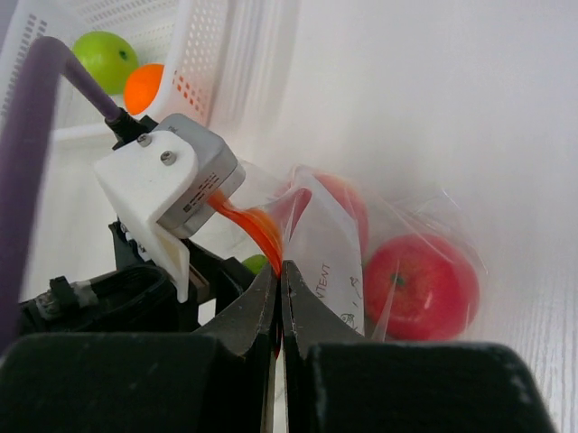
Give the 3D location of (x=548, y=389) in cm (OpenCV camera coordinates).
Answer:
(17.7, 11.6, 23.8)

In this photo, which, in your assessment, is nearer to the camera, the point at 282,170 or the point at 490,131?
the point at 490,131

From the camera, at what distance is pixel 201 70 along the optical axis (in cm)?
40.3

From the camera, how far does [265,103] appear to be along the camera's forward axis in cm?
40.2

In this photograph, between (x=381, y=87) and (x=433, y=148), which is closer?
(x=433, y=148)

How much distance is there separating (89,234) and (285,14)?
38.7 cm

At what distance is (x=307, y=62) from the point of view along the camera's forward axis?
15.31 inches

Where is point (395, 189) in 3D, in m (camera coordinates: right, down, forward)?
(0.094, -0.026, 0.315)

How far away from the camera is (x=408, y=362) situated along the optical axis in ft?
0.11

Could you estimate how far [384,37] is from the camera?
35.3 cm

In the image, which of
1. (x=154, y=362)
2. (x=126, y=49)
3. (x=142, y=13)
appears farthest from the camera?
(x=142, y=13)

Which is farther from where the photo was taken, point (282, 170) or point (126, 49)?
point (126, 49)

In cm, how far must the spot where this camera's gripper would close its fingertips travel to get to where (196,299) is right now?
4.6

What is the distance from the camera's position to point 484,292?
267mm

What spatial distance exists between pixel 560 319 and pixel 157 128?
11.17 inches

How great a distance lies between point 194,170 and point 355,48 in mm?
302

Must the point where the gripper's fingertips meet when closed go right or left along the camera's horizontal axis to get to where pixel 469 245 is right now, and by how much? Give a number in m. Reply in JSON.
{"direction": "right", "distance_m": 0.146}

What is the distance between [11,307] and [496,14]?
393mm

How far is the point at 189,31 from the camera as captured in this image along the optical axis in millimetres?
353

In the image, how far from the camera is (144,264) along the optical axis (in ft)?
0.58

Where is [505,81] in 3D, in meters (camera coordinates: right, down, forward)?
(0.182, -0.116, 0.294)

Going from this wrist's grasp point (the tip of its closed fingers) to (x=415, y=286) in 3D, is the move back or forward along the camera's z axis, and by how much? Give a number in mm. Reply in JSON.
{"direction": "forward", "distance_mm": 110}

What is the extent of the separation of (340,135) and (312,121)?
0.04 metres

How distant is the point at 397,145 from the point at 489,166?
7.7 cm

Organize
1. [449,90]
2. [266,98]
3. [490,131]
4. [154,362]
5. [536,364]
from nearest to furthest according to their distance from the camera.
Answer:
[154,362]
[536,364]
[490,131]
[449,90]
[266,98]

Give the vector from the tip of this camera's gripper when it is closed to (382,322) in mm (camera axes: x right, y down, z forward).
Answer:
(72, 55, 108)

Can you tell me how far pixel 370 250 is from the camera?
11.99 inches
